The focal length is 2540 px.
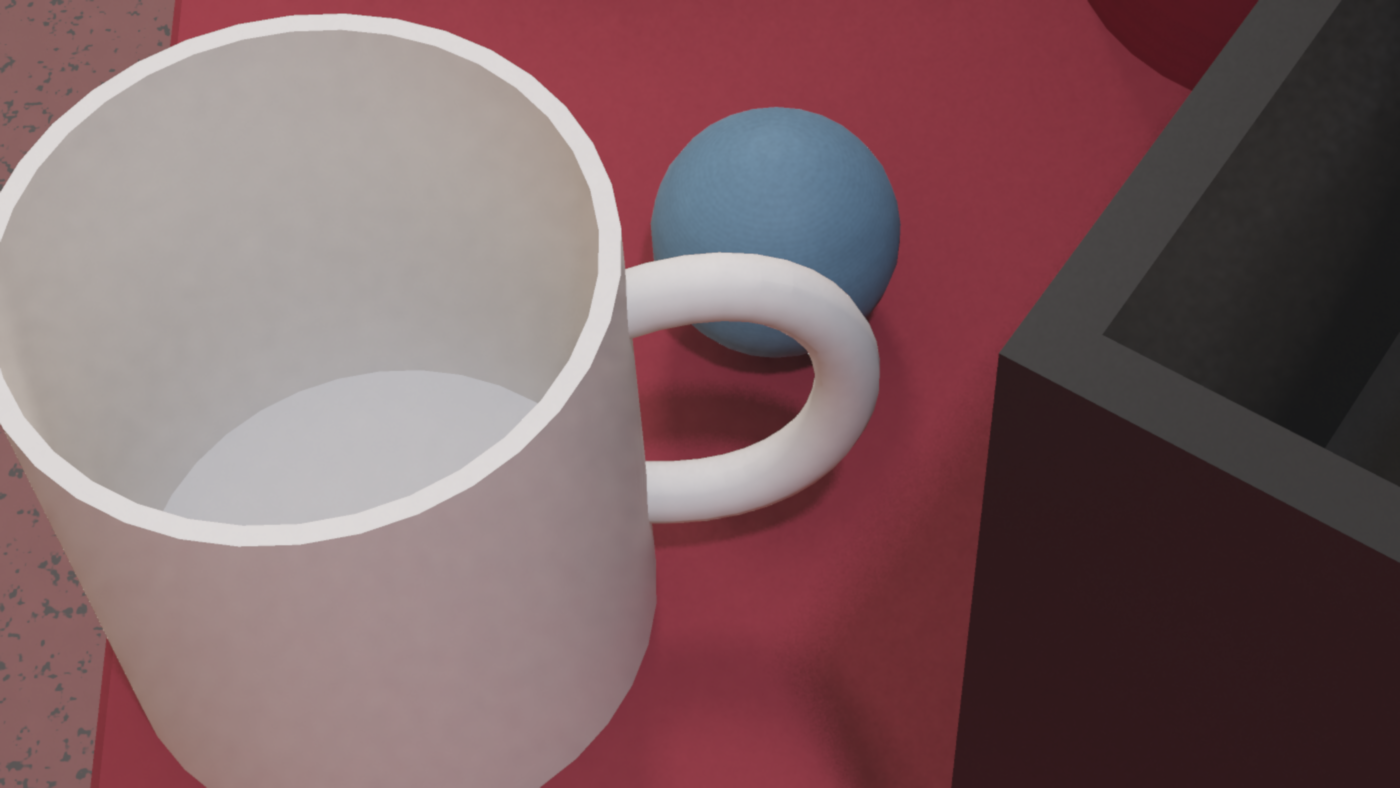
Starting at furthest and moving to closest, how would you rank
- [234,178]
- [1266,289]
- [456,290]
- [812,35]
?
[812,35]
[456,290]
[234,178]
[1266,289]

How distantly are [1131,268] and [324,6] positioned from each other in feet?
0.925

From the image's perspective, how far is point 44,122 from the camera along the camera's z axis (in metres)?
1.536

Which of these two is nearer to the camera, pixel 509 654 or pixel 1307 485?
pixel 1307 485

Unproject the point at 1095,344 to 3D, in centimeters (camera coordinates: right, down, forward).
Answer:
(3.8, -0.5, 24.3)

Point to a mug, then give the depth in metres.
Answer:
(354, 361), 0.441 metres

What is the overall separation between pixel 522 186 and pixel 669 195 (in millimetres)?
48

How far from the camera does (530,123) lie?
36.6cm

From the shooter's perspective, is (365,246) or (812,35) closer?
(365,246)

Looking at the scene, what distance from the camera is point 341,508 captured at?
43.0 cm

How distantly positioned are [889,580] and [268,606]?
12.4 cm

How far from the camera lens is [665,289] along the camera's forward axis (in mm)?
357

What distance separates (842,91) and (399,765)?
0.167 metres

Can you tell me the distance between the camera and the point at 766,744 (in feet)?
1.338

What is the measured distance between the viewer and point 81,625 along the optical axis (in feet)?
4.417

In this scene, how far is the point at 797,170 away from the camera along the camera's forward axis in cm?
41.7

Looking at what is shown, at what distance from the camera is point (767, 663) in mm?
416

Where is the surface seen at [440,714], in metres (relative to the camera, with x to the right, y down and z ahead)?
(-0.038, 0.047, 0.370)
